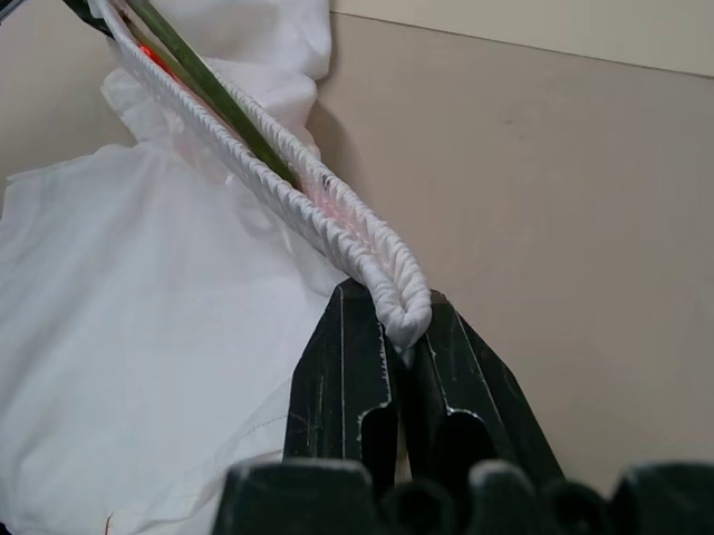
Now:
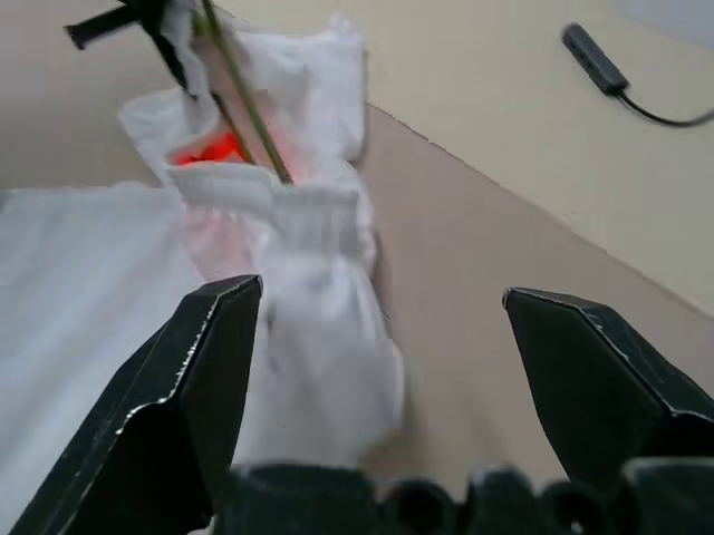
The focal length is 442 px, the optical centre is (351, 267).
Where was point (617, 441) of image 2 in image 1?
on the gripper
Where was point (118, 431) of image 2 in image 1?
on the gripper
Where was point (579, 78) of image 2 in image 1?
out of view
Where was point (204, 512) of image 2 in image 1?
on the gripper
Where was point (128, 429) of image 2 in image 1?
on the gripper
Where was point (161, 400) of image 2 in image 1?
on the gripper
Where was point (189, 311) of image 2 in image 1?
on the gripper
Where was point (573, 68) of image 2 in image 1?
out of view
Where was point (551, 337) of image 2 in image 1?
on the gripper
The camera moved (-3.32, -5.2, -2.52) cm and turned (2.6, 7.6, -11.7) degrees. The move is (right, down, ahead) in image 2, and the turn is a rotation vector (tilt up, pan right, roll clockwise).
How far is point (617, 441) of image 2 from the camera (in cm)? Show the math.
Match in image 1: it moves with the camera, so can't triangulate
Depth ≈ 6.4 cm
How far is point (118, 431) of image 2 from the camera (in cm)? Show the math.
Match in image 1: it moves with the camera, so can't triangulate
Depth ≈ 5.4 cm
